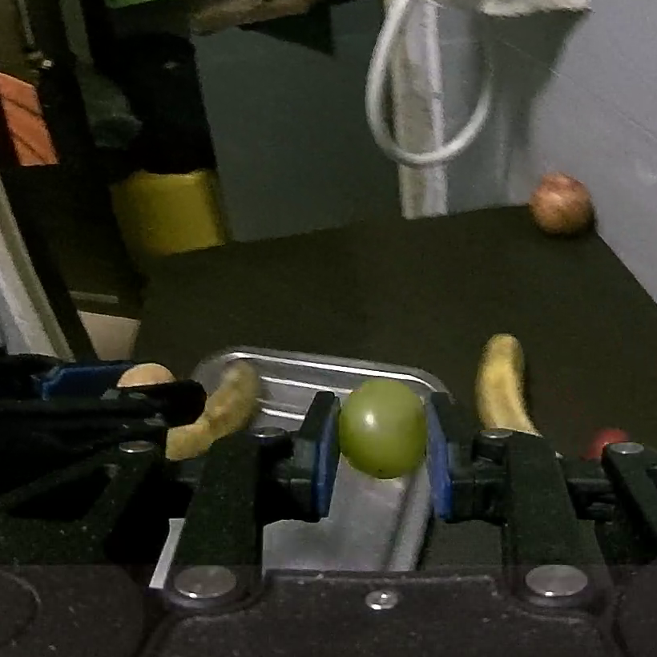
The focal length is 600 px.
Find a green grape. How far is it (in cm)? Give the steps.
Pixel: (381, 419)
Endpoints: (383, 379), (383, 478)
Apparent size = 478 - 379 = 99 px
Physical size ~ 2.4 cm
Distance from the camera = focal length * physical size / apparent size = 600 * 2.4 / 99 = 14.5 cm
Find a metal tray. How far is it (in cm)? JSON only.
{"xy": [376, 520], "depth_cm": 35.6}
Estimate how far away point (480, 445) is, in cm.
10.5
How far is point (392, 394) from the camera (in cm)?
14.2
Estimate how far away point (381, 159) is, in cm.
132.8
